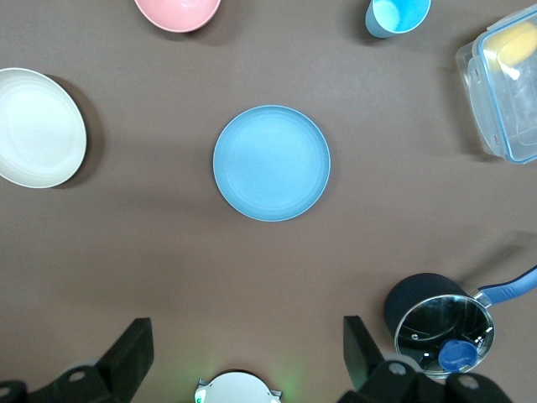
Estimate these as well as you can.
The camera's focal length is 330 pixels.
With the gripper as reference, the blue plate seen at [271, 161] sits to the right.
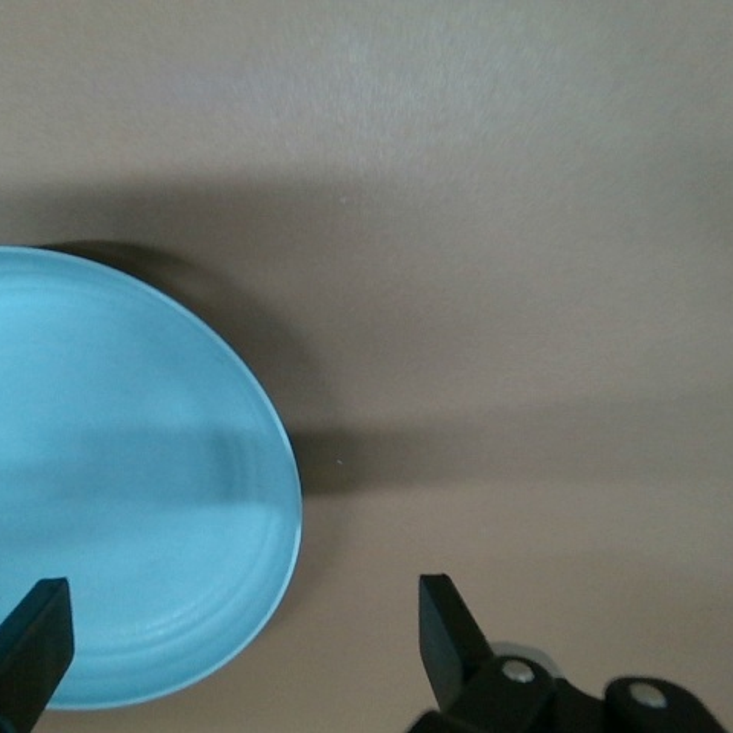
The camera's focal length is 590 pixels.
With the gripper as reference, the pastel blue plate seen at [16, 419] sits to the left.
